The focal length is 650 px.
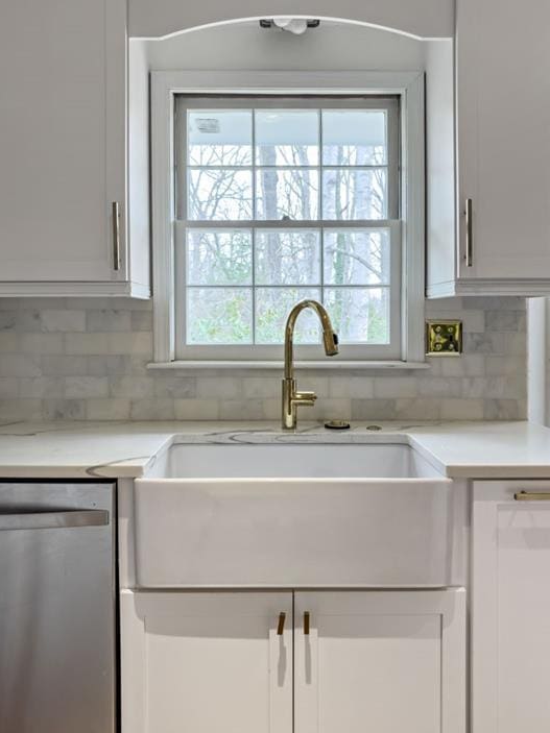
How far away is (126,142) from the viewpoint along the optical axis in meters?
1.88

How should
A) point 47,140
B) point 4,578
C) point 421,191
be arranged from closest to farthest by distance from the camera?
point 4,578
point 47,140
point 421,191

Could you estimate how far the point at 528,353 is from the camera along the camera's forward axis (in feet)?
7.47

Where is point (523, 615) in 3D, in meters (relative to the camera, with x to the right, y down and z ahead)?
(0.59, 0.59, 1.56)

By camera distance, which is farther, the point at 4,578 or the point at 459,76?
the point at 459,76

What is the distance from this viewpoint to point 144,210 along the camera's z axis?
6.99 feet

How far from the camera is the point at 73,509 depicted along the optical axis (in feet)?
5.00

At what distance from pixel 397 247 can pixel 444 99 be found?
0.51m

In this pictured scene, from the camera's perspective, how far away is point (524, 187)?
1895 mm

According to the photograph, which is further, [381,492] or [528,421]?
[528,421]

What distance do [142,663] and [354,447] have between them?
2.85 feet

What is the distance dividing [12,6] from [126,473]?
4.50ft

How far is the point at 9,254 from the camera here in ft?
6.13

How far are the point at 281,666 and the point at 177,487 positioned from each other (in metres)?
0.50

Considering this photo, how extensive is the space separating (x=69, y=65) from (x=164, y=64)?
0.46 meters

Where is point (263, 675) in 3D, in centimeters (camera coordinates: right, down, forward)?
(-3, 74, 156)

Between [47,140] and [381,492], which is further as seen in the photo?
[47,140]

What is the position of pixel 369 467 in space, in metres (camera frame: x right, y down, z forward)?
(0.30, 0.32, 2.03)

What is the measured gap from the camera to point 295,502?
1547 mm

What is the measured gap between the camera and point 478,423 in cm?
221

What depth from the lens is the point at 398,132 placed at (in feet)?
7.61

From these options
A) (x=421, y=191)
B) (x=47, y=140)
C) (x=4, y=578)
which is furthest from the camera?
(x=421, y=191)

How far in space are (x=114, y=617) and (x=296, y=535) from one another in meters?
0.47
